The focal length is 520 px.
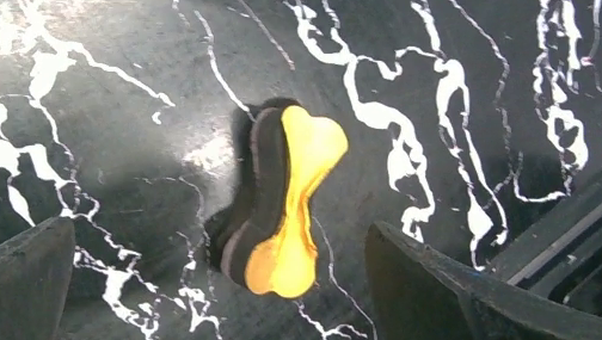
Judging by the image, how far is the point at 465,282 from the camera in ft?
0.333

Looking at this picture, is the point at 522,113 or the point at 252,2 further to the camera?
the point at 522,113

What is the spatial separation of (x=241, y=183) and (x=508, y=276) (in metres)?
0.171

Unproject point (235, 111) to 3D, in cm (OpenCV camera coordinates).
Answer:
(-2.7, -2.4, 21.0)

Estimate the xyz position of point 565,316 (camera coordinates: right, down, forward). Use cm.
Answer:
(4.1, 2.3, 8.8)

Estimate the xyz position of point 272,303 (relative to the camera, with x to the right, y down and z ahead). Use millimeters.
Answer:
(-13, 59, 228)

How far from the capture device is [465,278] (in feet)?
0.341

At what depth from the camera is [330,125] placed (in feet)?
0.692

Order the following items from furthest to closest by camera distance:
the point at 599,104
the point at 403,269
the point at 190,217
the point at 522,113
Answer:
the point at 599,104 > the point at 522,113 > the point at 190,217 > the point at 403,269

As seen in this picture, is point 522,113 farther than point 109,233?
Yes

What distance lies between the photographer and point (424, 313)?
0.107 m

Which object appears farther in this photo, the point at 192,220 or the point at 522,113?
the point at 522,113

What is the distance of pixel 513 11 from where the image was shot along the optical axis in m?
0.279

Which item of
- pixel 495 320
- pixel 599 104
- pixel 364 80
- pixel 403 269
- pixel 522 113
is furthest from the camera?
pixel 599 104

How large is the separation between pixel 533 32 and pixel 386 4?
0.311ft

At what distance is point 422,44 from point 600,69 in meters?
0.129

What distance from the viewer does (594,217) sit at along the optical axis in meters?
0.339

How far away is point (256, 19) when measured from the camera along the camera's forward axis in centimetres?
21.0

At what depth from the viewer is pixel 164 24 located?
19.1 centimetres

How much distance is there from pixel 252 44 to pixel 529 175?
17.6 cm

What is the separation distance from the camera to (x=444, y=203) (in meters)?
0.272

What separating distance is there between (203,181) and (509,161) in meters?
0.171
